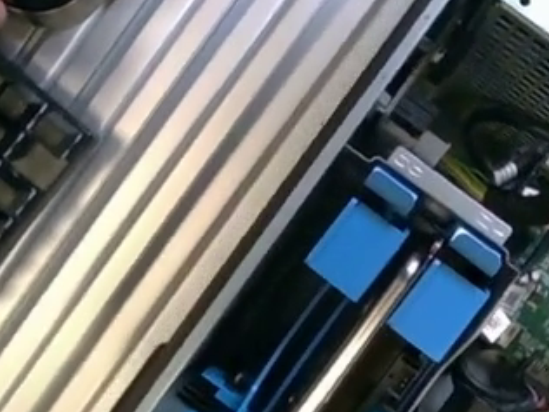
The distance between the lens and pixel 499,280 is 208 mm.
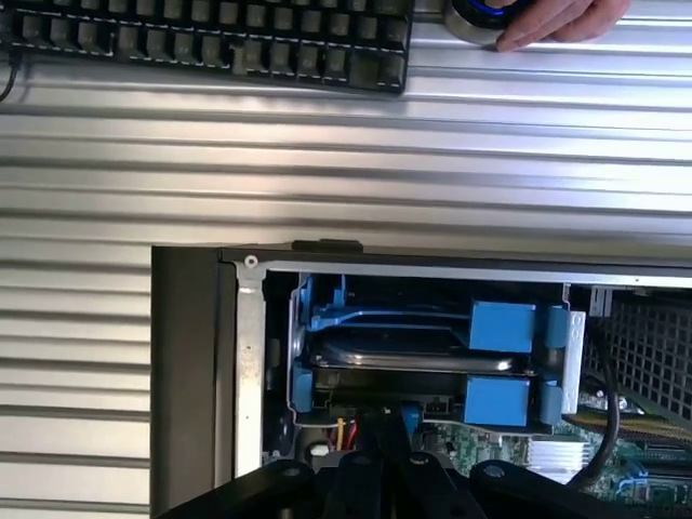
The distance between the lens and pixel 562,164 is 331 mm.
